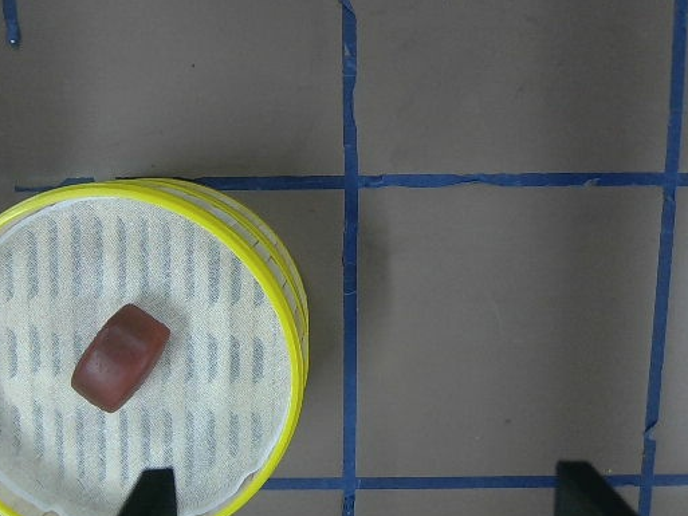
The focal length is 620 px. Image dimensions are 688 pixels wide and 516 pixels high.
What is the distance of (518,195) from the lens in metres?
0.466

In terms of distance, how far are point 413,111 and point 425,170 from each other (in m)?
0.043

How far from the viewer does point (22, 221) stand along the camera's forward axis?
350 millimetres

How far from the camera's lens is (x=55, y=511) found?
0.383 metres

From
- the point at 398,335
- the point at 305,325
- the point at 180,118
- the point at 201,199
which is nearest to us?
the point at 201,199

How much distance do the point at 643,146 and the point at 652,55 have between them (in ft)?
0.211

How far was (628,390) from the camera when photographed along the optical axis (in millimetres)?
492

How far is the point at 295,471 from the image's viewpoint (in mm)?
492

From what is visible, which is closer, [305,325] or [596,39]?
[305,325]

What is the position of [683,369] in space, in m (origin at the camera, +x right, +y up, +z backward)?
(0.260, -0.086, -0.491)

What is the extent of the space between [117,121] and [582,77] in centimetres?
33.7

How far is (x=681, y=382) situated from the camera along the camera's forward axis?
0.493 metres

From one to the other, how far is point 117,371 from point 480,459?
29.0 cm

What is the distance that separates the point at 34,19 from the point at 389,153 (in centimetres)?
27.1

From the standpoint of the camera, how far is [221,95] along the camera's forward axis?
44.6cm

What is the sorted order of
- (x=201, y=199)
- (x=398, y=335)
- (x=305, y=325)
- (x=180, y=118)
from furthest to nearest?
(x=398, y=335), (x=180, y=118), (x=305, y=325), (x=201, y=199)

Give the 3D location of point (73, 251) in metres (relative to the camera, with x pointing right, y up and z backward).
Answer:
(-0.166, 0.004, -0.375)

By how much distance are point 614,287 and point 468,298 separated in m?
0.110

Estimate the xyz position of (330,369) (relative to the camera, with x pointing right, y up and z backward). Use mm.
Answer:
(-10, -86, -480)

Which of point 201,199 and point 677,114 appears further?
point 677,114

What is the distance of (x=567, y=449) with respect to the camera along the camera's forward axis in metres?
0.498

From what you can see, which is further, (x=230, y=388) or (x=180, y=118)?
(x=180, y=118)

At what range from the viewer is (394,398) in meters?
0.486
